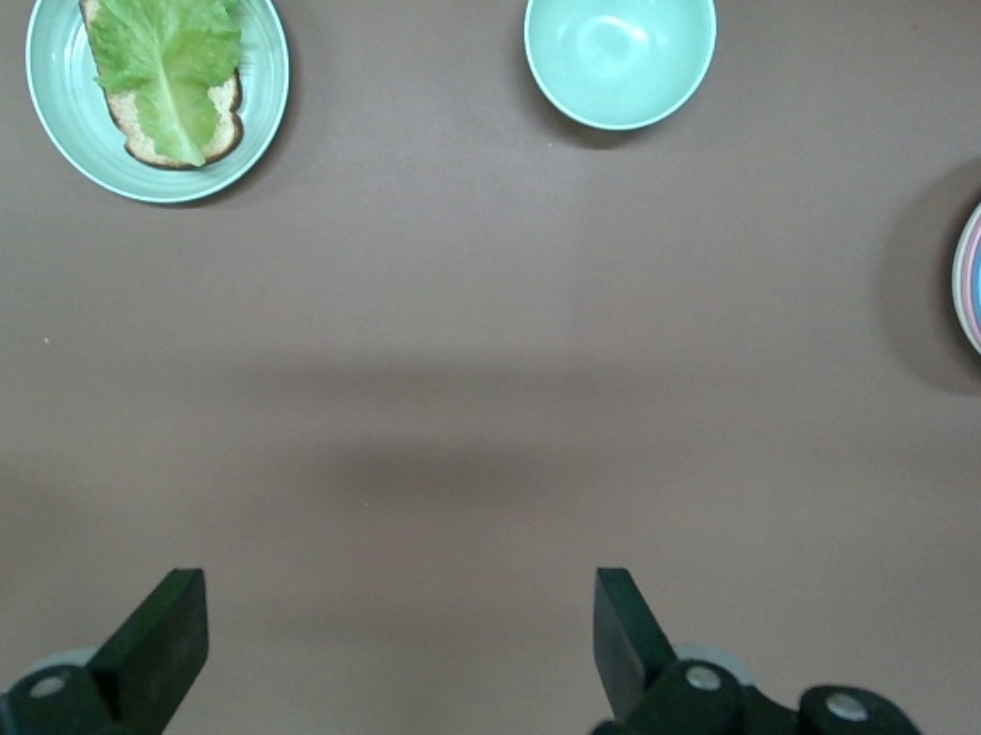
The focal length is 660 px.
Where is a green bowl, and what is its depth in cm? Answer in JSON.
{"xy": [620, 17], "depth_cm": 49.3}
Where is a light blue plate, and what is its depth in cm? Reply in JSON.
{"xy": [70, 102], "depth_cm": 50.7}
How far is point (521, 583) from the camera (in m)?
0.573
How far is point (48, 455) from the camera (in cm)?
56.2
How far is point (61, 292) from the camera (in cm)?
54.2
